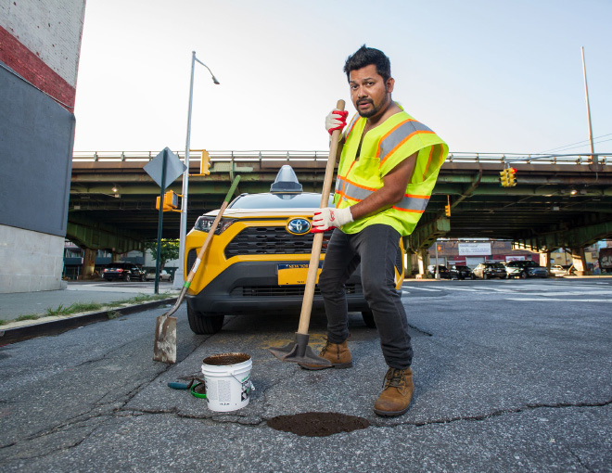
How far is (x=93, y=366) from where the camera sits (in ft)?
7.92

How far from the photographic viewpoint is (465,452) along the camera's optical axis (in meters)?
1.23

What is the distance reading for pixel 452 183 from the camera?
2436 cm

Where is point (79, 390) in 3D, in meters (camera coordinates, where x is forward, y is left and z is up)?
(1.93, 1.22, -0.83)

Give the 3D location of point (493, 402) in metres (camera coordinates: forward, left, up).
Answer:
(1.67, -0.87, -0.77)

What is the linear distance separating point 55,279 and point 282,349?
9.76 m

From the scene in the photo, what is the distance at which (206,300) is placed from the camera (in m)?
2.93

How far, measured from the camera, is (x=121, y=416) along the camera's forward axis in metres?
1.57

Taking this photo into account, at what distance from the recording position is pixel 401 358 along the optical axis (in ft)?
5.82

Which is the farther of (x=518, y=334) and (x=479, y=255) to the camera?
(x=479, y=255)

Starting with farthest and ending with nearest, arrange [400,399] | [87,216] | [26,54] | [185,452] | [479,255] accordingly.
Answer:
1. [479,255]
2. [87,216]
3. [26,54]
4. [400,399]
5. [185,452]

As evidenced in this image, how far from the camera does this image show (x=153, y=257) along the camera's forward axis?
50156 mm

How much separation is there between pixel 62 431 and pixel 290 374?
1144mm

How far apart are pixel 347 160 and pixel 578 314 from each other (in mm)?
4258

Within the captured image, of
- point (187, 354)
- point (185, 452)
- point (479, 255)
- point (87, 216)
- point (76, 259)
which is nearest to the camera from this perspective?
point (185, 452)

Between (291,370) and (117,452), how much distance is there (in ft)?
3.72

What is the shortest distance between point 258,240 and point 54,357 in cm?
177

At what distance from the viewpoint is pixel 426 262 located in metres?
34.9

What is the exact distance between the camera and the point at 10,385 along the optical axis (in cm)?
205

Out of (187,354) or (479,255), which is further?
(479,255)

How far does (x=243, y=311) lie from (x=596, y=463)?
91.4 inches

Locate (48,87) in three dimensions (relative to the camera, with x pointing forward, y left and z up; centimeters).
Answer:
(915, 655, 379)

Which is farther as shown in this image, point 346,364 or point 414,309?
point 414,309
